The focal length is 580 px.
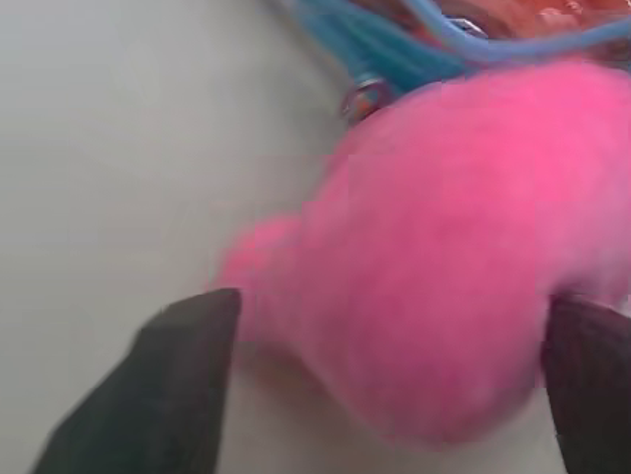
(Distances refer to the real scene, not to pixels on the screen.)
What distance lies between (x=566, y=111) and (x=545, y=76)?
1.1 cm

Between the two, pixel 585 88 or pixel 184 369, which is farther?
pixel 585 88

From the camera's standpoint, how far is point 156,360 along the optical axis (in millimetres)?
72

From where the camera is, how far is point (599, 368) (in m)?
0.072

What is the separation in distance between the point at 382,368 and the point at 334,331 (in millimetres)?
11

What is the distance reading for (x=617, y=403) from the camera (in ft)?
0.225

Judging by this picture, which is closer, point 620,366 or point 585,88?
point 620,366

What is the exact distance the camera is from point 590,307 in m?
0.080

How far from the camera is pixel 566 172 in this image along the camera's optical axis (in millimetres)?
87

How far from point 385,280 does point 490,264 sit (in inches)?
0.59

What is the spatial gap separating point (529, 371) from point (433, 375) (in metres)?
0.016

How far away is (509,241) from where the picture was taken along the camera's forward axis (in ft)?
0.261

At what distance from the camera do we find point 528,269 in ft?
0.262

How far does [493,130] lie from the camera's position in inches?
3.55

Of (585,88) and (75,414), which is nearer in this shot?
(75,414)

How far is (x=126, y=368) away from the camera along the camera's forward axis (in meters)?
0.071

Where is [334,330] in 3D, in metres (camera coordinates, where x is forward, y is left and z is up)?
(0.088, -0.003, -0.015)

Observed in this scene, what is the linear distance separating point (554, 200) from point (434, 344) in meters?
0.028

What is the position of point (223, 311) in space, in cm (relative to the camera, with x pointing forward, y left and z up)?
(8.2, 1.3, -1.1)

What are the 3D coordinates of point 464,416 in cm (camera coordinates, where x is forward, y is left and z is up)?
(8.1, -2.1, -2.6)
